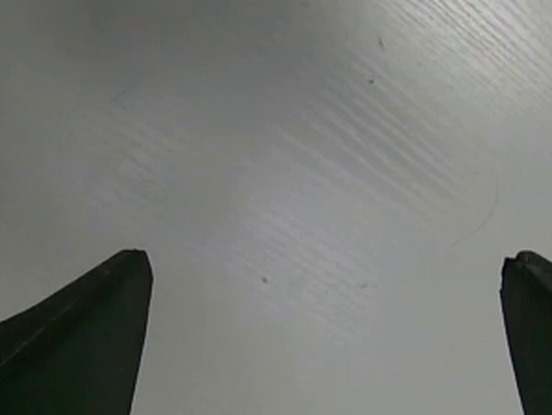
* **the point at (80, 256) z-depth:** 12in
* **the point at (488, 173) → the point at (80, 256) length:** 7in
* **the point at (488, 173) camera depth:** 11in
